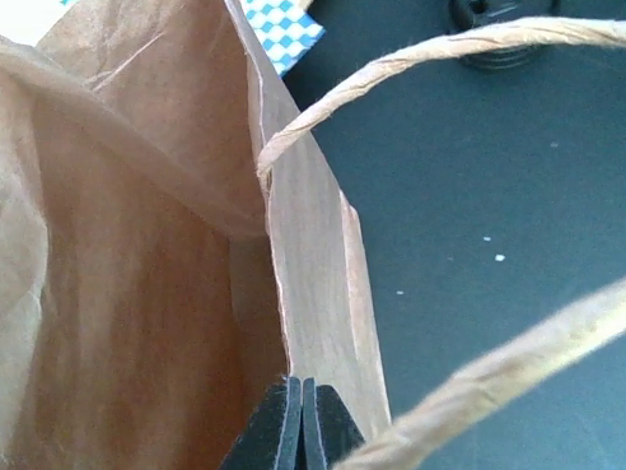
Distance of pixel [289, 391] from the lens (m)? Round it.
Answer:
0.08 m.
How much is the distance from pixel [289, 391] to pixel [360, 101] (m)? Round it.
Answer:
0.39 m.
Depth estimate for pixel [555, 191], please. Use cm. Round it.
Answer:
38 cm.
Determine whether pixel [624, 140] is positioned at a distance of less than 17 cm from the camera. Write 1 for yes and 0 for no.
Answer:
0
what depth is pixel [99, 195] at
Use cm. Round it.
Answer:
23 cm.
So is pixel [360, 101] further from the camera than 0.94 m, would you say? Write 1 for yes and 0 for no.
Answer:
0
